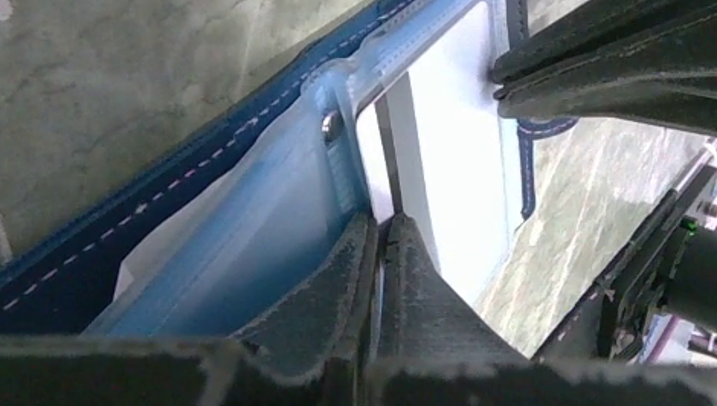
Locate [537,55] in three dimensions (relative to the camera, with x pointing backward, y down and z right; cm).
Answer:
(-15.0, -3.5, 4.2)

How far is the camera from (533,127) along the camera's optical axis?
7.67 inches

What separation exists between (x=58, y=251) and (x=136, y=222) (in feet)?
0.037

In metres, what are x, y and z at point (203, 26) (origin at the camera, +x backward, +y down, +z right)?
(-0.106, -0.028, -0.025)

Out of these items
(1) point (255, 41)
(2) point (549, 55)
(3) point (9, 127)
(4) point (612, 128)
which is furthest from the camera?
(4) point (612, 128)

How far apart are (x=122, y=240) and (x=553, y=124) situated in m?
0.146

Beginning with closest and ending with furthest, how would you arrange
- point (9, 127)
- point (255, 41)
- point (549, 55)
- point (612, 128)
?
1. point (9, 127)
2. point (255, 41)
3. point (549, 55)
4. point (612, 128)

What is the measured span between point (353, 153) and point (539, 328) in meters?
0.190

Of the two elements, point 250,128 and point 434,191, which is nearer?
point 250,128

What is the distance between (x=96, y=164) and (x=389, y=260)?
0.049 meters

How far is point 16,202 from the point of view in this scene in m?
0.094

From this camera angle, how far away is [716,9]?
121mm

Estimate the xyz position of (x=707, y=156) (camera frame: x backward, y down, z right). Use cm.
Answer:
(-47.2, -3.5, 26.3)

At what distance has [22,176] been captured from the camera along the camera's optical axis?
0.093m

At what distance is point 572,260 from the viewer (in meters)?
0.295

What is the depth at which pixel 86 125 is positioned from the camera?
98mm

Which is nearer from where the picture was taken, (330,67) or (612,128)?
(330,67)

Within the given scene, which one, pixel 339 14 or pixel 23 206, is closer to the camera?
pixel 23 206

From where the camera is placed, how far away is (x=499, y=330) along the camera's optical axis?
9.92 inches

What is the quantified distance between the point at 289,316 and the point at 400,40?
6.8 cm

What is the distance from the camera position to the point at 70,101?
94 millimetres

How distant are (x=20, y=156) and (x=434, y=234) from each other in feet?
0.314

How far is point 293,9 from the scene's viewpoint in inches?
4.68
